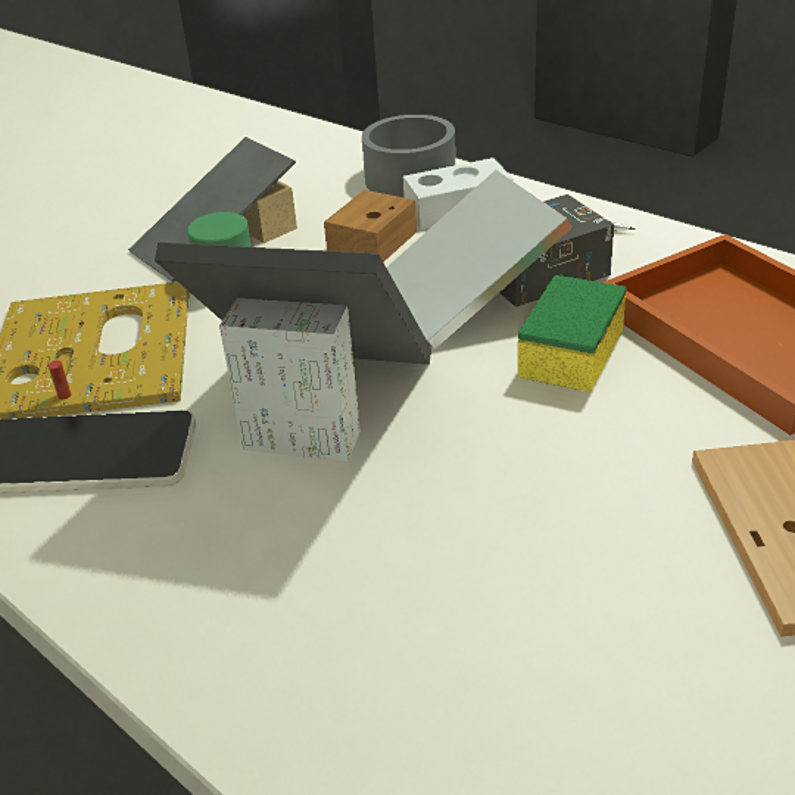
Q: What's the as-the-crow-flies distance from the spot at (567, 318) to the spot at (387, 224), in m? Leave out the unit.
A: 0.219
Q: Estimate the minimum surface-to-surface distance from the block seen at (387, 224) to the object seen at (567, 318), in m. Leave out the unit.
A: 0.170
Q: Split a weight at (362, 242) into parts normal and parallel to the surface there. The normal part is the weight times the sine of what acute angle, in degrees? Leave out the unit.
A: 0
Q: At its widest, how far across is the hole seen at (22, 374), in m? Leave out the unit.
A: 0.026
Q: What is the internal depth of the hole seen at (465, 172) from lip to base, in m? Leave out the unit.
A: 0.006
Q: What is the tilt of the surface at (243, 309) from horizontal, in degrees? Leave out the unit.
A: 0
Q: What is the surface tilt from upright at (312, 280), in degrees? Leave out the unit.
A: 39
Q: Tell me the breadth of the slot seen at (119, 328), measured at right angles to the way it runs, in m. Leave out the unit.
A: 0.036
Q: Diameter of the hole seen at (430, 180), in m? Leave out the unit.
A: 0.023
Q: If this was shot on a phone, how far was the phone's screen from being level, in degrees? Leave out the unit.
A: 53
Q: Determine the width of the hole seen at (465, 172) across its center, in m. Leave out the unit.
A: 0.025
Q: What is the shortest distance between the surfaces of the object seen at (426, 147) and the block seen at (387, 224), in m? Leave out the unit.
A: 0.049
